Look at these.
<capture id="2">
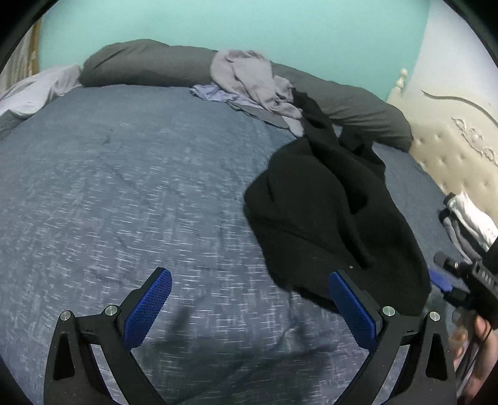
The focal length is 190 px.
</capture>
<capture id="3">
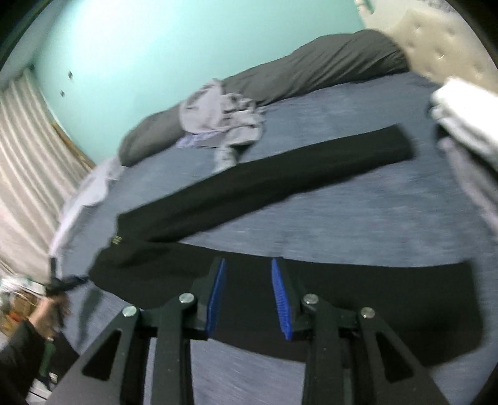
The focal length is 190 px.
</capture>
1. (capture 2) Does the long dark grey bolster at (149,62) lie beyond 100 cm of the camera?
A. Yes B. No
B.
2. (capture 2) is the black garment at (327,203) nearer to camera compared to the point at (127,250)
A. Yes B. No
B.
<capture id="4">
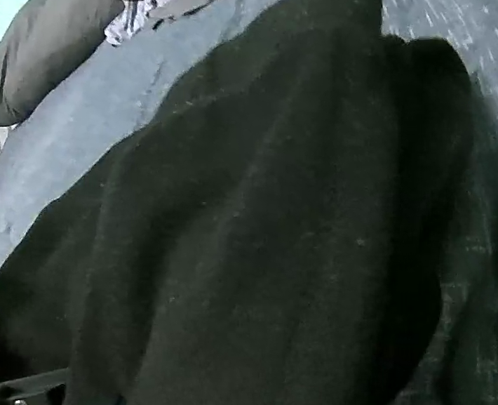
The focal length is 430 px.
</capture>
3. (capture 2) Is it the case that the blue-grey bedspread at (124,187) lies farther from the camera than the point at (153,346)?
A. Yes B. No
A.
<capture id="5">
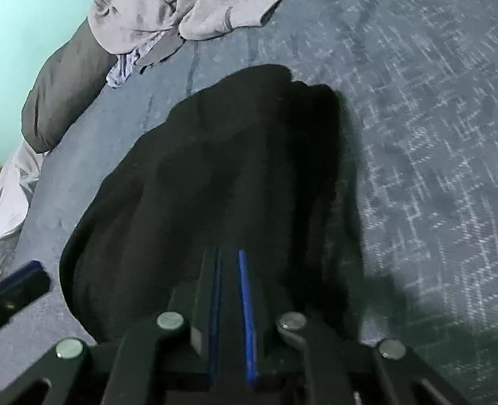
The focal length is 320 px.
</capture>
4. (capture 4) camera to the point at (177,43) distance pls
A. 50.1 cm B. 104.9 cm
A.
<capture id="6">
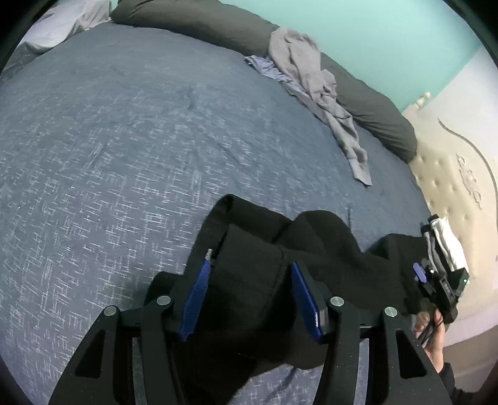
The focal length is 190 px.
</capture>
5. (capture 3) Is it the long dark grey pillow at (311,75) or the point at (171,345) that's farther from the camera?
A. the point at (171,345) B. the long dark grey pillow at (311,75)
B.
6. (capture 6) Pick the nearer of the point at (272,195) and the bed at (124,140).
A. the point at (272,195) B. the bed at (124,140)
B.
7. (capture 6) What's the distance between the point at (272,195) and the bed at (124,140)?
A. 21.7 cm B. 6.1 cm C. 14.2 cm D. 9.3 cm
A.
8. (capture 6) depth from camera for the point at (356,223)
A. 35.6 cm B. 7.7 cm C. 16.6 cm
A.
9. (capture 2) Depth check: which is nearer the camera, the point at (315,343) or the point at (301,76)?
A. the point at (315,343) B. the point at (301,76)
A.
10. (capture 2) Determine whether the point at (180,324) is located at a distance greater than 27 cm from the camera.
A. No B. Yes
A.
